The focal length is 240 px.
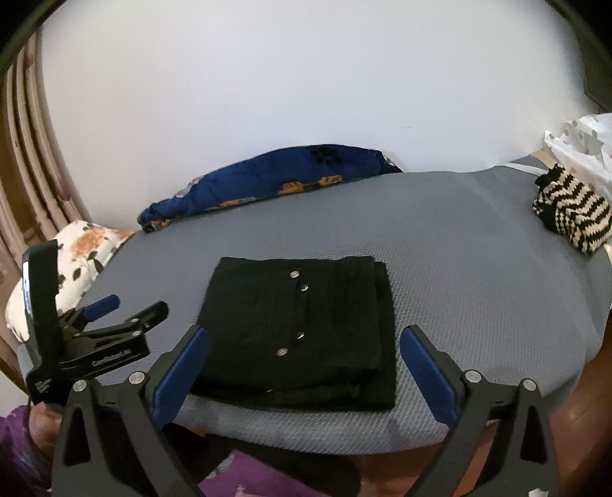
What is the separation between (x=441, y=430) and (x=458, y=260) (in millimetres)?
249

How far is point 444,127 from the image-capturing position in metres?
0.520

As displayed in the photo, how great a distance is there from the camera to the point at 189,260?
49.0 cm

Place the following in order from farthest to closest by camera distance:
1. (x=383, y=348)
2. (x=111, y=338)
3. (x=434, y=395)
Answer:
(x=383, y=348), (x=111, y=338), (x=434, y=395)

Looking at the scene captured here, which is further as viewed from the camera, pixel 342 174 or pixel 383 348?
pixel 342 174

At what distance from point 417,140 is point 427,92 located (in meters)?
0.157

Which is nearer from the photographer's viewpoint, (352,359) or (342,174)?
(352,359)

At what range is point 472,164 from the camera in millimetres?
565

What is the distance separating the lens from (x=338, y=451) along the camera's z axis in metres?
0.167

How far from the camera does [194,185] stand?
634 millimetres

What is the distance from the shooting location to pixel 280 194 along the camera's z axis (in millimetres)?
625

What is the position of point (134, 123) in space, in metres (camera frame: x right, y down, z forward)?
(-0.620, -0.490, 0.580)

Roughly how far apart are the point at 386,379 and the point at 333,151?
1.796 ft

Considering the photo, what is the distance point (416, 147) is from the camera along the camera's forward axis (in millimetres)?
575

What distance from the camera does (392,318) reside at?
0.823ft

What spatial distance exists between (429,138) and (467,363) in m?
0.613

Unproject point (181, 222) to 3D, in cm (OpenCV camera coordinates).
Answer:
(-40.2, -11.6, 69.0)

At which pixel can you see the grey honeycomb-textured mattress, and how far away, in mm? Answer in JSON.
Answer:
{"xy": [459, 268], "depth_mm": 298}
